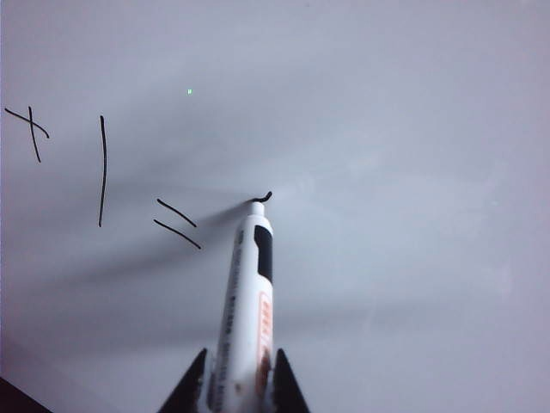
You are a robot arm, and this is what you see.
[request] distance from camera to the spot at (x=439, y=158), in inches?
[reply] 5.8 inches
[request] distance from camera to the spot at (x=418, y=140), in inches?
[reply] 5.8 inches
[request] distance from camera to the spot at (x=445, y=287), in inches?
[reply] 6.6 inches
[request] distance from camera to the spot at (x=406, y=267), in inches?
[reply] 6.7 inches
